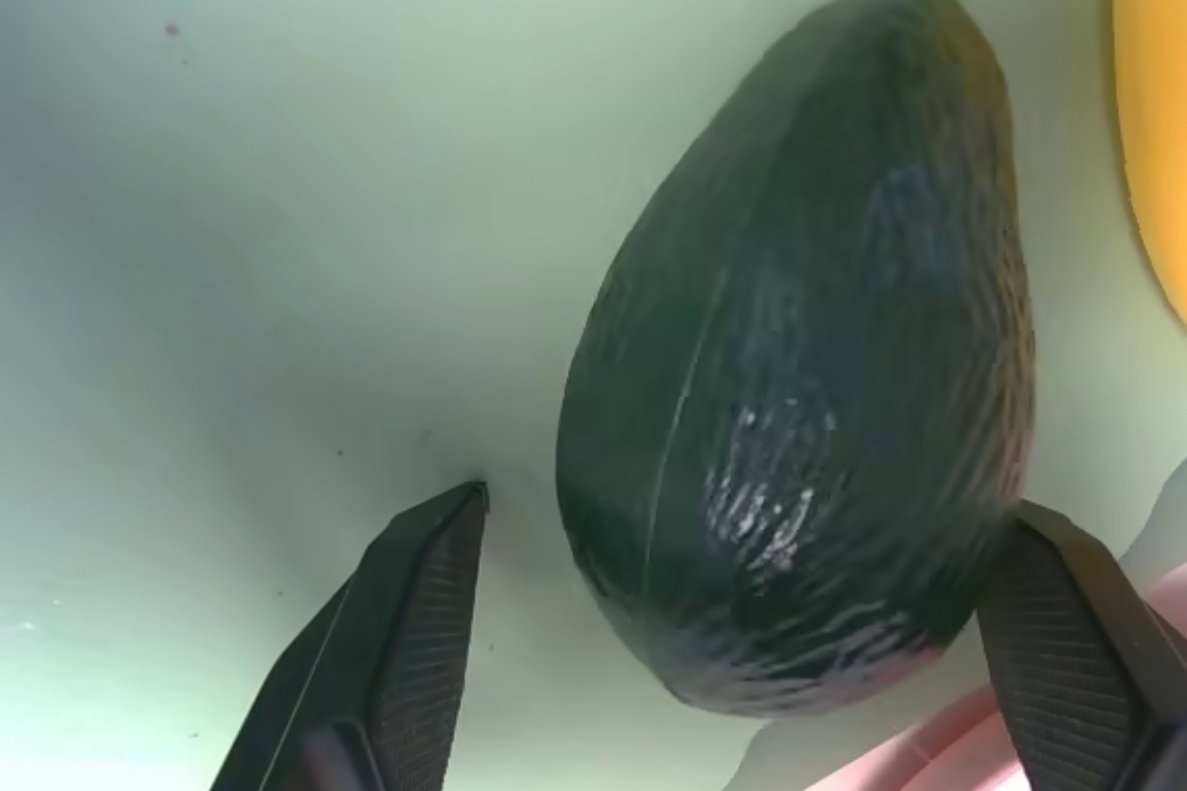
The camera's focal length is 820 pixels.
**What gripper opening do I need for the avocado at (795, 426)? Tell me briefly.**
Width-wise, the avocado at (795, 426) comes in at 5.7 centimetres.

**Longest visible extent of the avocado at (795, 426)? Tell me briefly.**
The estimated length of the avocado at (795, 426) is 8.8 centimetres.

